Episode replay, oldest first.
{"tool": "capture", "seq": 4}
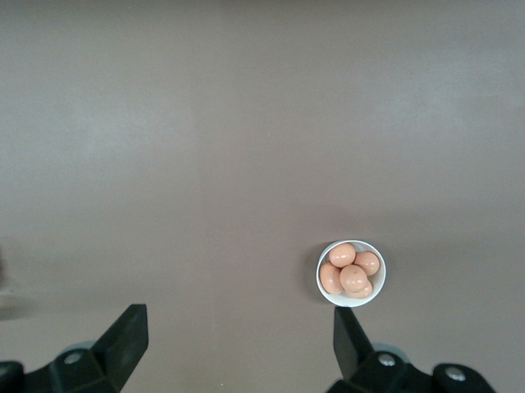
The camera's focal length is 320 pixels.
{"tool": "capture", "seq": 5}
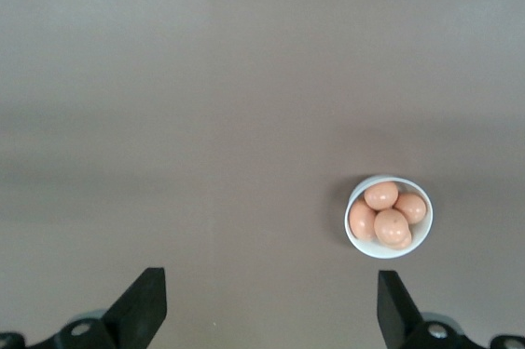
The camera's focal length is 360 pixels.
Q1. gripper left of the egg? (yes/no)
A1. yes

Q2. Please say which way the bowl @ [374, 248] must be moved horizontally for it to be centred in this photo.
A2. left

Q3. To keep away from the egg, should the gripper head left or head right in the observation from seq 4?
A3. left

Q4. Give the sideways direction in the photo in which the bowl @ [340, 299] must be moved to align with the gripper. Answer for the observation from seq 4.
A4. left

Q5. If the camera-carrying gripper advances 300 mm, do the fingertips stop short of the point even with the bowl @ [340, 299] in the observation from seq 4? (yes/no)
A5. yes

